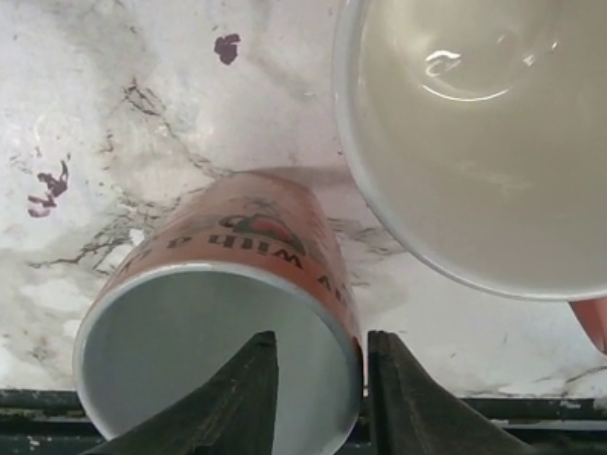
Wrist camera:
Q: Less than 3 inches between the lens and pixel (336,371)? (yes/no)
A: no
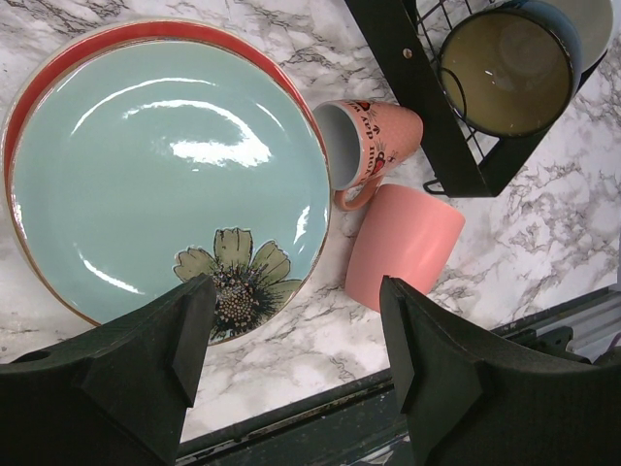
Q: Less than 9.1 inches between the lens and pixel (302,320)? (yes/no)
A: no
